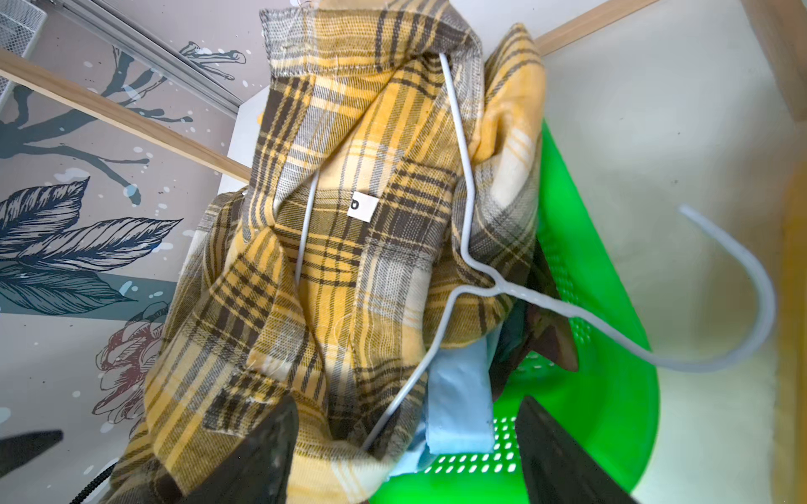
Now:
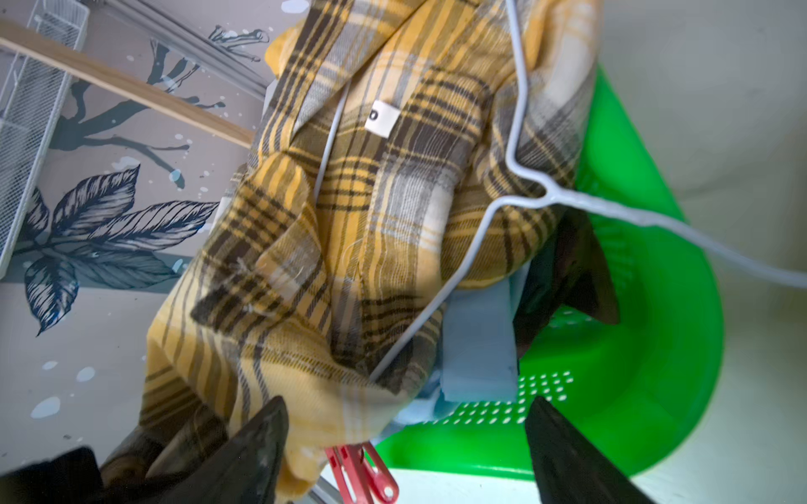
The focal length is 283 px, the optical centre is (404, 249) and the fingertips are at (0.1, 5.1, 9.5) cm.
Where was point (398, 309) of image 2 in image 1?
[388, 370]
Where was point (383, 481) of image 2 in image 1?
out of view
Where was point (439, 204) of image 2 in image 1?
[418, 285]
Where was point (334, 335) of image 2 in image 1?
[332, 398]
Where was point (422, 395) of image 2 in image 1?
[410, 448]
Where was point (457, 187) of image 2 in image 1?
[435, 263]
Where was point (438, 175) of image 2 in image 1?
[416, 259]
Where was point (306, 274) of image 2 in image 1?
[295, 351]
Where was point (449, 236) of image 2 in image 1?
[430, 307]
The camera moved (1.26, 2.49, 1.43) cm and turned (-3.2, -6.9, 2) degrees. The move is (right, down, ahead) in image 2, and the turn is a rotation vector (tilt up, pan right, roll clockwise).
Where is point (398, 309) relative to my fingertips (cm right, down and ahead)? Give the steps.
Same point in image 1: (388, 370)
Lens distortion: small, but non-square pixels can throw off triangulation
Estimated depth ≈ 14.7 cm
Right of the camera ≈ -0.3 cm
Down from the camera ≈ 2.9 cm
From the fingertips = (right, down, depth) − fingertips = (-0.3, 2.9, 14.7) − (0.1, 5.1, 9.5) = (-0.4, -2.2, 5.2) cm
Would closing now pinch that exact spot? no
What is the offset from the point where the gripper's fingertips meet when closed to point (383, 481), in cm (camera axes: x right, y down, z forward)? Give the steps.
Same point in image 1: out of view, so can't triangulate
Estimated depth ≈ 13.9 cm
Right of the camera ≈ -1.0 cm
Down from the camera ≈ 10.7 cm
From the fingertips = (right, down, depth) − fingertips = (-1.0, 10.7, 13.9) − (0.1, 5.1, 9.5) = (-1.1, 5.6, 4.4) cm
Would closing now pinch that exact spot? no
